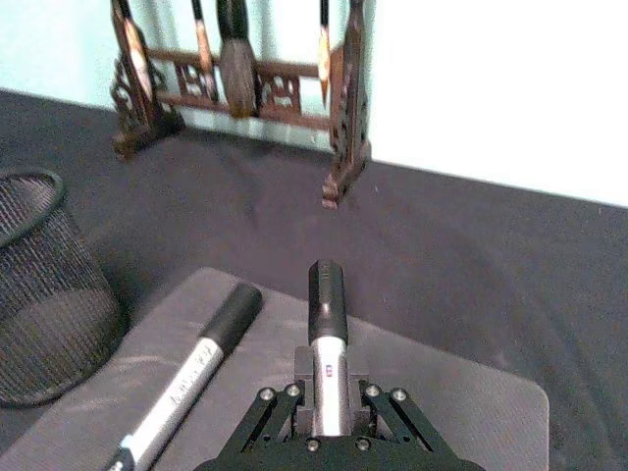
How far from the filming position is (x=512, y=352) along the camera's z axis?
0.219 metres

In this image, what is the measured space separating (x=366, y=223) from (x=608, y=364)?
18.0 cm

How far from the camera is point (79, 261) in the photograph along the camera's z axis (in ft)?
0.667

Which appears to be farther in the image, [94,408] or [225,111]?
[225,111]

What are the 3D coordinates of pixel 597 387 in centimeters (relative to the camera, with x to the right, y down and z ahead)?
(15.0, 8.0, 20.1)

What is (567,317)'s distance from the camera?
0.237m

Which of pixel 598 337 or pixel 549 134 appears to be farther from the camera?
pixel 549 134

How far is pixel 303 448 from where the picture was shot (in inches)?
4.08

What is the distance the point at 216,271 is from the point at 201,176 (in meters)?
0.148

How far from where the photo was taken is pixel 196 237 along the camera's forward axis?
31.4cm

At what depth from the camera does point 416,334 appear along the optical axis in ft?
0.761

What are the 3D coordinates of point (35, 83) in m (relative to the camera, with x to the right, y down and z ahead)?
(-0.444, -0.245, 0.616)

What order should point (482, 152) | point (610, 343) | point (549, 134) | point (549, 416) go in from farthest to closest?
1. point (482, 152)
2. point (549, 134)
3. point (610, 343)
4. point (549, 416)

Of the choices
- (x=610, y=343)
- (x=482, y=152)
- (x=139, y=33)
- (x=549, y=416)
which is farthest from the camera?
(x=139, y=33)

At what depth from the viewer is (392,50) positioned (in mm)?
342

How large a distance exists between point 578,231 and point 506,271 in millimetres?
85

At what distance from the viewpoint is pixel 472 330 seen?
0.763 feet

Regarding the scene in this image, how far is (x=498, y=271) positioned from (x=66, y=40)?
2.009 feet

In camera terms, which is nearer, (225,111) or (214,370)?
(214,370)

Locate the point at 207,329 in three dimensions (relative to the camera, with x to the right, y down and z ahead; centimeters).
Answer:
(-5.9, 5.3, 21.7)

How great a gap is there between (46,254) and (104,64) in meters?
0.443

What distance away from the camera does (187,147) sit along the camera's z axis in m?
0.447

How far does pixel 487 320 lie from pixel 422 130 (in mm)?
201
